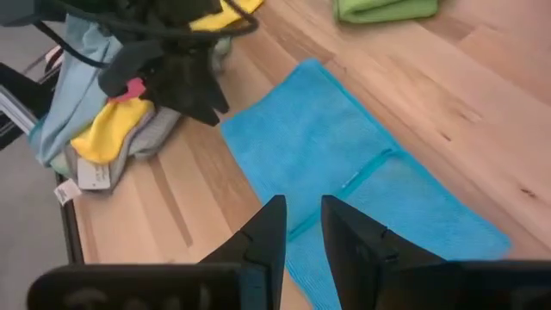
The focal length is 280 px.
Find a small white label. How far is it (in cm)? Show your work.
Location: (92, 172)
Opposite edges: (93, 163), (93, 189)
Span in the image = 189 - 163 = 26 px
Physical span ≈ 3.5 cm
Depth = focal length * physical span / span in the image = 280 * 3.5 / 26 = 37.7 cm
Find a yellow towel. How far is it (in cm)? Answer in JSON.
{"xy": [96, 145], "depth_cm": 37.4}
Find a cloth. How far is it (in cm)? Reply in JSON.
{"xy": [79, 97], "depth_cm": 39.9}
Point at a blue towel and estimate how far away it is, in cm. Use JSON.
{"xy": [312, 147], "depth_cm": 30.2}
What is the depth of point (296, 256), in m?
0.26
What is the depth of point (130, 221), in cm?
34.3
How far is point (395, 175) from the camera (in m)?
0.26
